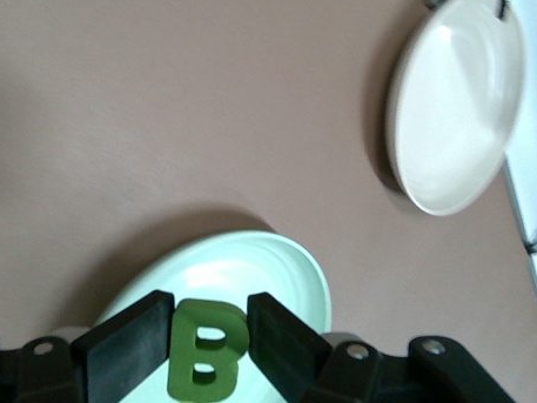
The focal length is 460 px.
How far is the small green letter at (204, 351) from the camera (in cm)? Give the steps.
True size ≈ 2.2 cm
Edge pixels: (171, 349), (243, 354)
Size in the image = √((243 - 171)² + (354 - 349)²) = 72 px
Depth = focal length · true size / size in the image = 460 · 2.2 / 72 = 14.1 cm
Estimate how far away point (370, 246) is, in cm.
40.5
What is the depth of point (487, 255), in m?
0.545
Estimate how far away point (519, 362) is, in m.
0.691
